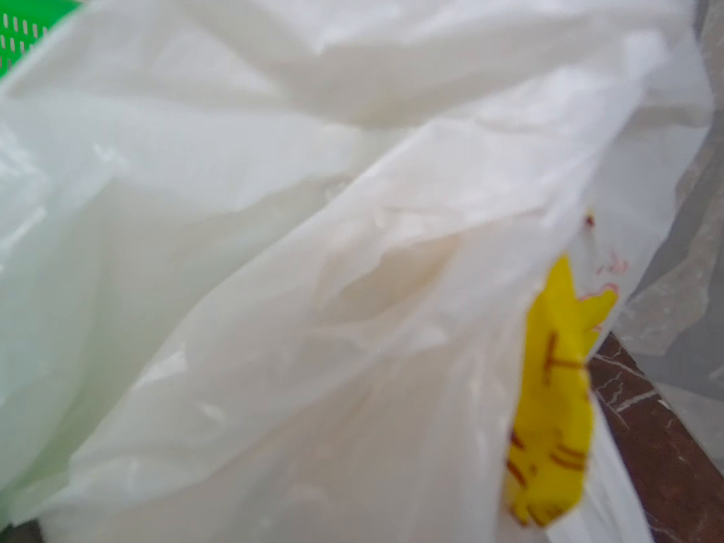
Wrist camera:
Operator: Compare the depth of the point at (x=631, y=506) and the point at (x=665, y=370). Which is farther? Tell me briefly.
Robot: The point at (x=665, y=370), it's more distant.
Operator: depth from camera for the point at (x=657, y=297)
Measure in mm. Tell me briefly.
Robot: Approximately 428 mm.
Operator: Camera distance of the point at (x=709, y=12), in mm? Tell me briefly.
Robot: Depth: 427 mm.
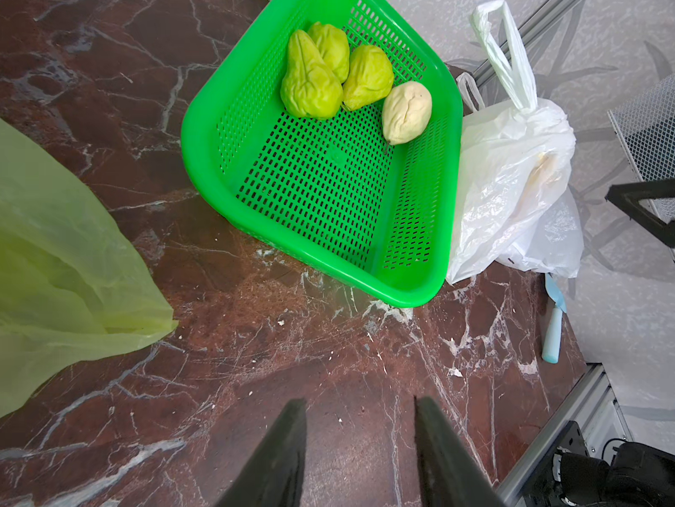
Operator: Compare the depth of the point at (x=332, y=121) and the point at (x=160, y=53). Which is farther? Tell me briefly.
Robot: The point at (x=332, y=121), it's more distant.
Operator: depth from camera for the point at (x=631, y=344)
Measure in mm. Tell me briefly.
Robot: Approximately 562 mm.
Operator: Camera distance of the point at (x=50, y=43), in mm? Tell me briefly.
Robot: Depth: 275 mm.
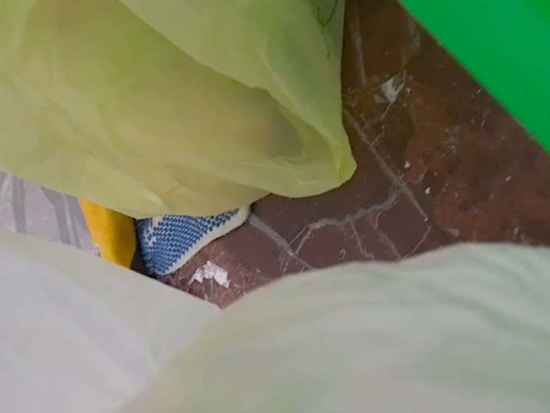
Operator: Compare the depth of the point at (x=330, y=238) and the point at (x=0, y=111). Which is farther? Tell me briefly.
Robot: The point at (x=330, y=238), it's more distant.
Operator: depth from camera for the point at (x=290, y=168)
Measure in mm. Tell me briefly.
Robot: Approximately 210 mm.
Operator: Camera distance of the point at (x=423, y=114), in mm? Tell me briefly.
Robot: Depth: 230 mm.
